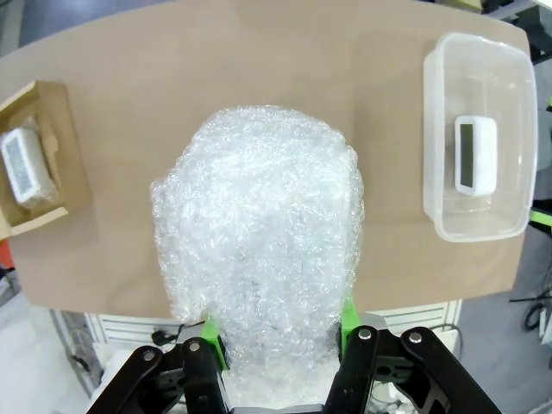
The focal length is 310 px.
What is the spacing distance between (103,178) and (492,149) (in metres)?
0.689

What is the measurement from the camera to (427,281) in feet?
1.883

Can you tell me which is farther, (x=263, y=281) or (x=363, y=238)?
(x=363, y=238)

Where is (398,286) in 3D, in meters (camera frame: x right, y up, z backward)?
(0.235, -0.148, -0.576)

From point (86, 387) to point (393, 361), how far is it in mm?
2518

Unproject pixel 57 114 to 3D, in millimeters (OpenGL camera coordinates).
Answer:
(-395, 174, -442)

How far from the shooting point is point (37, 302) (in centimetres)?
58.7

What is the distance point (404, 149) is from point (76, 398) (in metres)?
2.431

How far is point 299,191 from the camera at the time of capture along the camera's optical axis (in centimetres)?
11.2

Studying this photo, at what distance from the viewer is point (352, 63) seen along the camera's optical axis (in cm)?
47.0

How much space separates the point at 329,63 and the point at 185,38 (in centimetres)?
24.5

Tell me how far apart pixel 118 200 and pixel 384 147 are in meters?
0.483

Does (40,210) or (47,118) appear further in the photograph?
(40,210)

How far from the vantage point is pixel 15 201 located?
477 millimetres

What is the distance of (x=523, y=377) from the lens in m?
1.891

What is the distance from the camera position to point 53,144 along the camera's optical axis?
41.8 centimetres

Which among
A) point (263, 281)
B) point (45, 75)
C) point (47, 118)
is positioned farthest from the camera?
point (45, 75)

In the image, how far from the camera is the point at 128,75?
470mm

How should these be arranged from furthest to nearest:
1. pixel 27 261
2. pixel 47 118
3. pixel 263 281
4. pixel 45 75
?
pixel 27 261 → pixel 45 75 → pixel 47 118 → pixel 263 281

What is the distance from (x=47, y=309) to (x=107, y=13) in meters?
1.776

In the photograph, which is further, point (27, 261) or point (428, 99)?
point (27, 261)

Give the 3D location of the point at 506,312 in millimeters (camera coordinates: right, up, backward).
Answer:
(1587, -702, -1693)

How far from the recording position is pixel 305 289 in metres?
0.116
